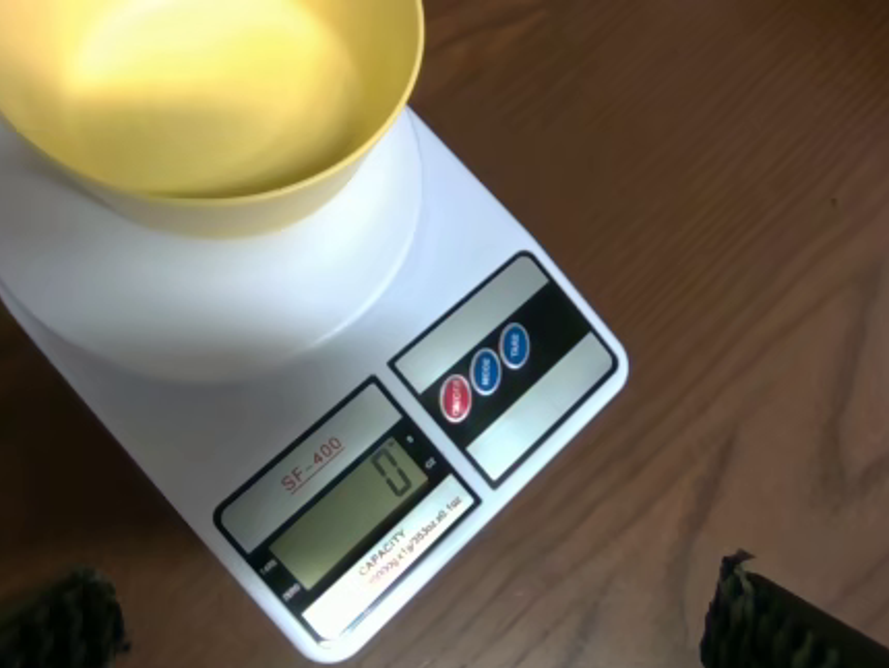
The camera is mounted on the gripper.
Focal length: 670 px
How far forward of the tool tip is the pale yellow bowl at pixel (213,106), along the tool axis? about 0.158 meters
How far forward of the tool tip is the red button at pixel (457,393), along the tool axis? about 0.129 meters
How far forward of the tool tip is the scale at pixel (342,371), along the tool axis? about 0.125 meters
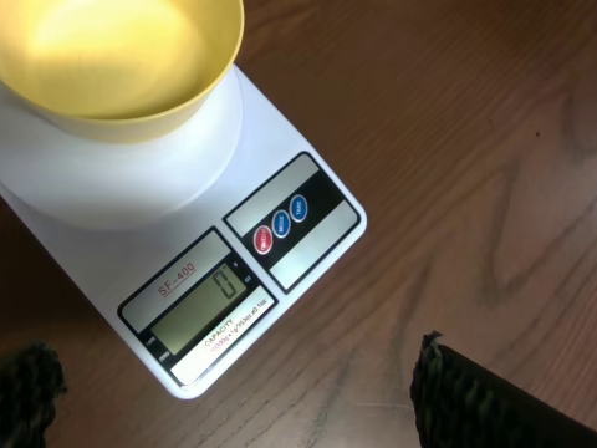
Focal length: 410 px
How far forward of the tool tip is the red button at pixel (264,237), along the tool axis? about 0.129 meters
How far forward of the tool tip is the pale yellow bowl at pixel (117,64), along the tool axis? about 0.158 meters
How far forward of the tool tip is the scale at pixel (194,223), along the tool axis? about 0.125 meters
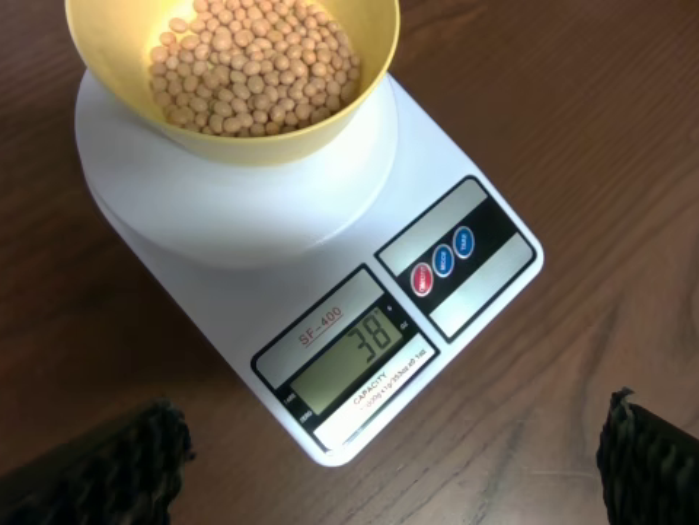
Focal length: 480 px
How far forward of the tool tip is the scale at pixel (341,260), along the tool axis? about 0.125 meters
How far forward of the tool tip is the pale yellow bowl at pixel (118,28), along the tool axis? about 0.134 meters
